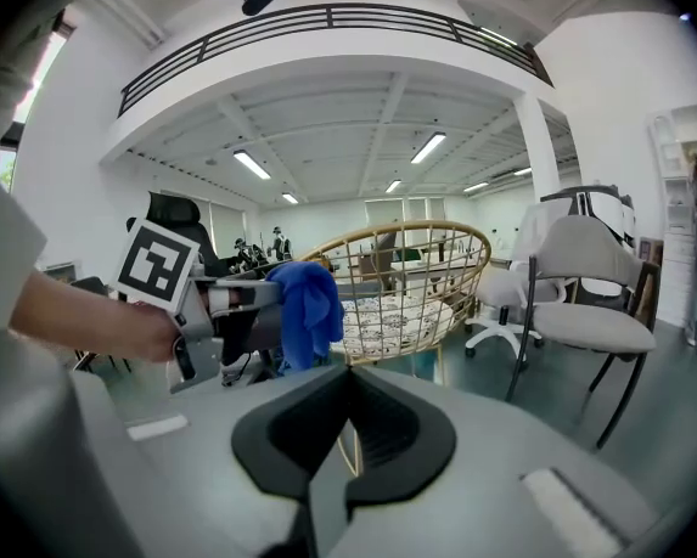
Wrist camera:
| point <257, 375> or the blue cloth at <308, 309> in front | blue cloth at <308, 309> |
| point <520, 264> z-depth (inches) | 24.1 |
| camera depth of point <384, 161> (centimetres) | 383.3 |
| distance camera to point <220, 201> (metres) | 4.203 |
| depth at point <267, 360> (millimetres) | 851 |
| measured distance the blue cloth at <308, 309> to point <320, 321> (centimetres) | 2.3 |
